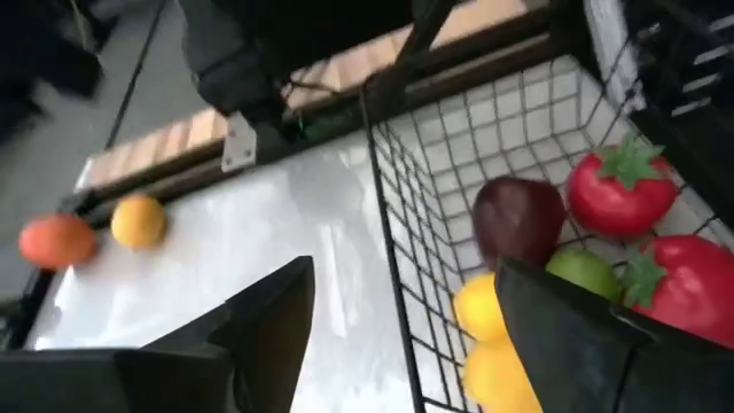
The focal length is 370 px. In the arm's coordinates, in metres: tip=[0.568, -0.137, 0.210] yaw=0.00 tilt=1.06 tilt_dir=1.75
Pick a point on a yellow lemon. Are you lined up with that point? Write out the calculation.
Yellow lemon: pixel (139, 217)
Spot straight below the gripper: (464, 388)
Gap right in the image ≈ -0.355 m
Gap up in the image ≈ 0.220 m
Image right, in the arm's axes = (cos(yaw), sin(yaw)) = (cos(0.00), sin(0.00)) = (1.000, 0.000)
Image up, in the arm's axes = (-sin(yaw), cos(yaw)) = (0.000, 1.000)
Move = gap right * image right + gap up * image up = -0.355 * (1.000, 0.000) + 0.220 * (0.000, 1.000) = (-0.355, 0.220) m
Goal = tip + move = (0.568, -0.137) + (-0.355, 0.220) = (0.213, 0.083) m
Distance to move = sqrt((-0.355)^2 + 0.220^2) = 0.418 m
Lined up (within 0.02 m)? 0.418 >= 0.02, so no
